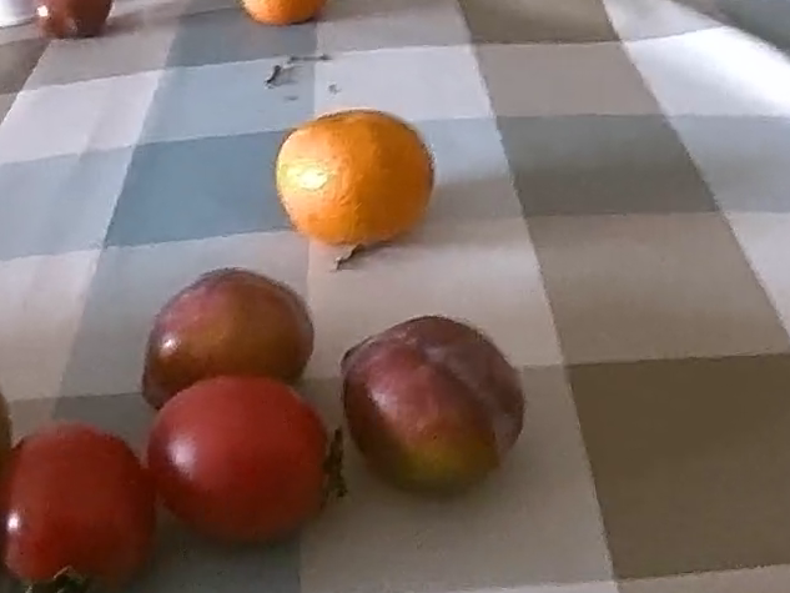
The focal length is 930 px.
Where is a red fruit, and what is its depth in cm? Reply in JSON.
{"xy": [243, 463], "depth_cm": 17.6}
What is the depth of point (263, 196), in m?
0.286
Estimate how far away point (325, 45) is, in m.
0.362
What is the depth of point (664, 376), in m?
0.219
